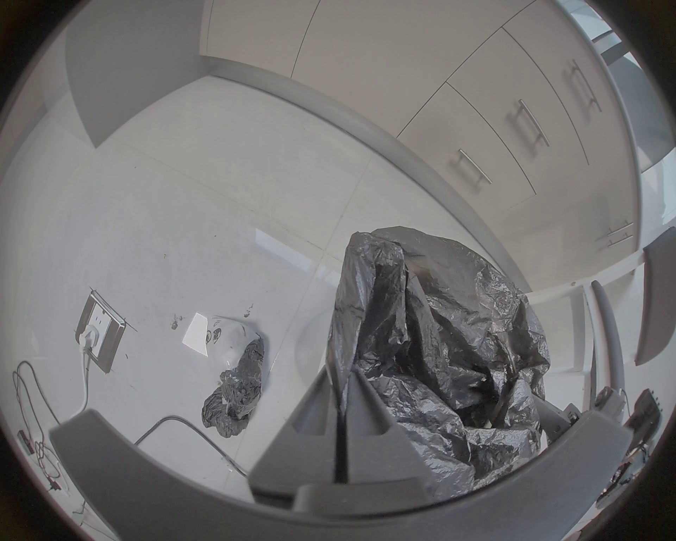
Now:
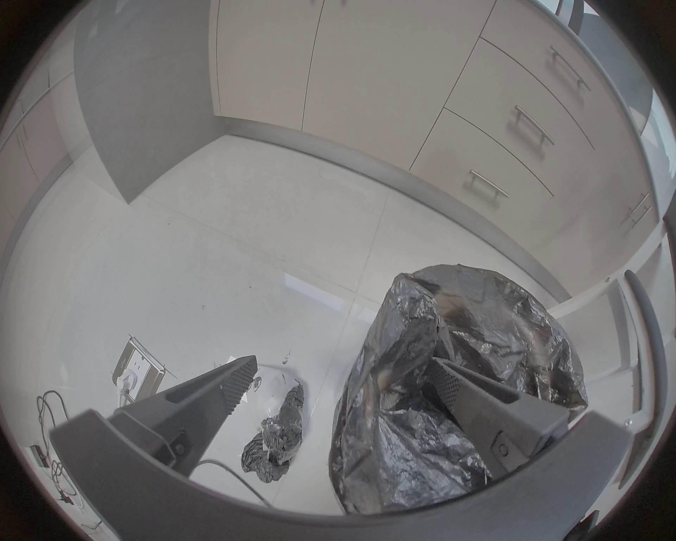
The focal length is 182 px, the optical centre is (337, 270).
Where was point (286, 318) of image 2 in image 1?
[251, 270]
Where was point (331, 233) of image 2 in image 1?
[305, 188]
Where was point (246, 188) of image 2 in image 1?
[222, 132]
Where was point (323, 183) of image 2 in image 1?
[305, 136]
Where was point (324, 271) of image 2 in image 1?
[294, 225]
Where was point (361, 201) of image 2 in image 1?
[342, 160]
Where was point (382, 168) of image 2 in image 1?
[370, 130]
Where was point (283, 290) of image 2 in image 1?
[250, 241]
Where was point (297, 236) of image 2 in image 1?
[270, 186]
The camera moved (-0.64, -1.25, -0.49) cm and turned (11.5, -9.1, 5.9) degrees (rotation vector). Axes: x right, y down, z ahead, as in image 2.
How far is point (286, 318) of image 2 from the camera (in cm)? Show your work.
Match in image 1: (251, 270)
Lens distortion: small
With the camera's turn undone = (251, 270) rotated by (-11.5, 9.1, -5.9) degrees = (285, 313)
Disparity in y = 313 − 318 = -5 px, too small to triangulate
Estimated depth ≈ 33.9 cm
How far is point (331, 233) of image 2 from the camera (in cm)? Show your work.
Match in image 1: (305, 188)
Lens distortion: small
With the camera's turn undone = (305, 188) rotated by (-11.5, 9.1, -5.9) degrees = (330, 232)
Disparity in x = 330 − 331 = -1 px, too small to triangulate
Estimated depth ≈ 46.4 cm
